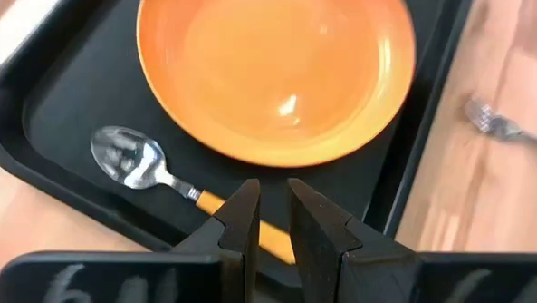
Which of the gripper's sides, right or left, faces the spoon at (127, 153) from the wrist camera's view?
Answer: left
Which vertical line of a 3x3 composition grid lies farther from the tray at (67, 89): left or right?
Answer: right
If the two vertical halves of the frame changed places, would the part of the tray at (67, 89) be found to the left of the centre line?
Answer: no
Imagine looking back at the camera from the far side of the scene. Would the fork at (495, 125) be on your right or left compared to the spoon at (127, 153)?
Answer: left
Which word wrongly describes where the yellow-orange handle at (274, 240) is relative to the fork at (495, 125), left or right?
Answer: right
